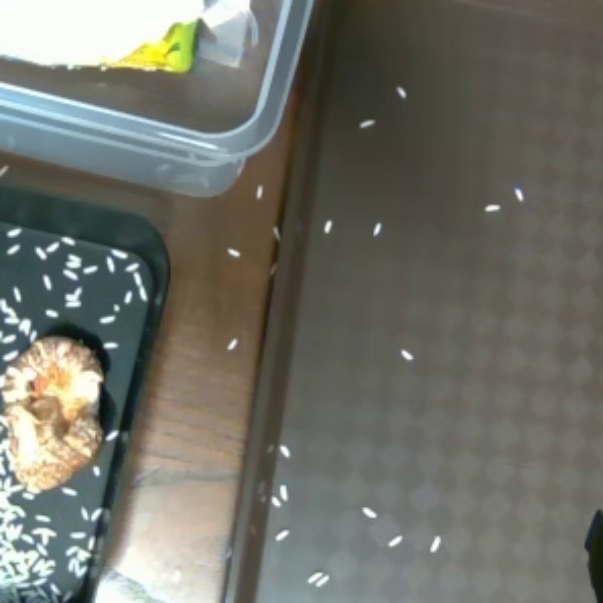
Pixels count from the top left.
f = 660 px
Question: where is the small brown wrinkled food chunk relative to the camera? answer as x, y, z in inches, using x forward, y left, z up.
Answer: 11.1, 3.8, -1.1

